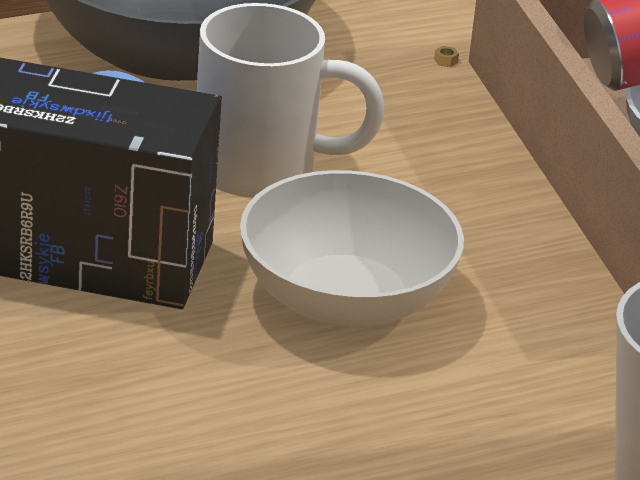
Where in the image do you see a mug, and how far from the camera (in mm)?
(274, 94), 1440 mm

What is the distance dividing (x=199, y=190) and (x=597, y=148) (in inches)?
8.89

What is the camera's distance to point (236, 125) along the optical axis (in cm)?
145.3

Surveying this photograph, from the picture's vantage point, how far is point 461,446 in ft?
4.291

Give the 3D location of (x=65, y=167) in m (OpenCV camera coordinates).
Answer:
(-0.129, -0.037, 1.349)

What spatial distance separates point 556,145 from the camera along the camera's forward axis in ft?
4.909

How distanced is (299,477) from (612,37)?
34.9cm

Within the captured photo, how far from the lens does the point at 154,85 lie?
1387mm

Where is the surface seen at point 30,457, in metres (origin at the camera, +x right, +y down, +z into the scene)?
(-0.139, 0.105, 1.276)

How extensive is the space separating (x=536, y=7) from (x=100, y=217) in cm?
31.3

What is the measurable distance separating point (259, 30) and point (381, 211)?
0.136 m

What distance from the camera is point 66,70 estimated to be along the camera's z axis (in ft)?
4.569

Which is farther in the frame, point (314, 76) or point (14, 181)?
point (314, 76)

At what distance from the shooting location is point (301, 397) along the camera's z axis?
133.1 centimetres

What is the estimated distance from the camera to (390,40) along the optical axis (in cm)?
163.3

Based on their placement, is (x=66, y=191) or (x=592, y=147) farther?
(x=592, y=147)

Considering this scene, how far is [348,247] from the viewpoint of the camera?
4.695ft
